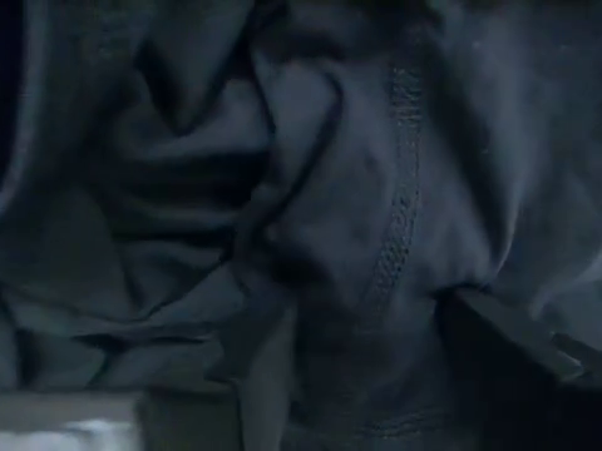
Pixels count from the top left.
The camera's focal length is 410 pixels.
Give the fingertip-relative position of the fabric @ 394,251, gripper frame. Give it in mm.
2 millimeters right, then 21 millimeters up, then 17 millimeters back
